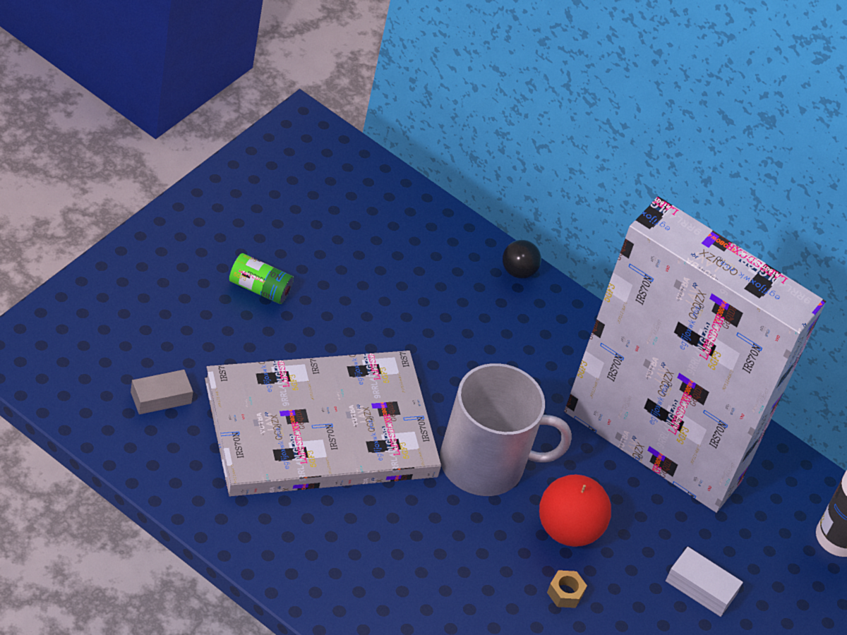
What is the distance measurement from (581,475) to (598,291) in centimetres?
54.7

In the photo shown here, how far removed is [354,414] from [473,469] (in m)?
0.139

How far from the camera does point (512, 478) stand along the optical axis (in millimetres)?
2362

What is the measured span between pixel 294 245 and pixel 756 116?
52.0cm

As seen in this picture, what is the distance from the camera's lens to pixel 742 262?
7.287 ft

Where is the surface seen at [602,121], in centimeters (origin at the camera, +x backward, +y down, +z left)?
(-267.2, -22.5, -20.6)

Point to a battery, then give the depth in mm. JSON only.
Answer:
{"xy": [261, 278], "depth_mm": 2466}

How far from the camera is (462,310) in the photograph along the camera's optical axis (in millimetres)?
2522

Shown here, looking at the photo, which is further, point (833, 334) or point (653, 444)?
point (833, 334)

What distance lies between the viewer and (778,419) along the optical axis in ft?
9.083

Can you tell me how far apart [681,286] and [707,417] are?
16.2 centimetres

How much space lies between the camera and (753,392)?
2.263m

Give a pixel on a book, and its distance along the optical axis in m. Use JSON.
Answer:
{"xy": [320, 422], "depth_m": 2.370}

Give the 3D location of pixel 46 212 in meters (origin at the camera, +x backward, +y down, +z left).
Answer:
(-3.734, -0.169, 0.606)

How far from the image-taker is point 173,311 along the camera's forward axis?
2456mm

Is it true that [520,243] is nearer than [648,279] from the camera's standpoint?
No

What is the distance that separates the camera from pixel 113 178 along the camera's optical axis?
12.472 feet

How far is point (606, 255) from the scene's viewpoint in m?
2.798

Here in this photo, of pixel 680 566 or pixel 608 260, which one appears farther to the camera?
pixel 608 260
